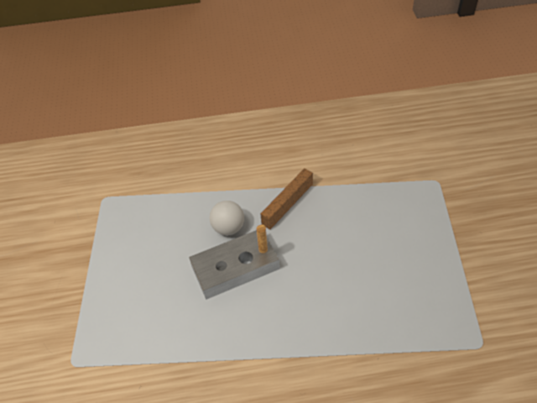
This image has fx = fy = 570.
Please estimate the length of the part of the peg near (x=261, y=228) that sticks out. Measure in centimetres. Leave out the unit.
4.0
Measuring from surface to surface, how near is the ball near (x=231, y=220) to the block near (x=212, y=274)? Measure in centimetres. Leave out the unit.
1.1
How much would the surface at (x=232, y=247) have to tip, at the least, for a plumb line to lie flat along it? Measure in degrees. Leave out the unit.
90
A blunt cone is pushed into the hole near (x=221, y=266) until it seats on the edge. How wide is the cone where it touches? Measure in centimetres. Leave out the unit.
1.2
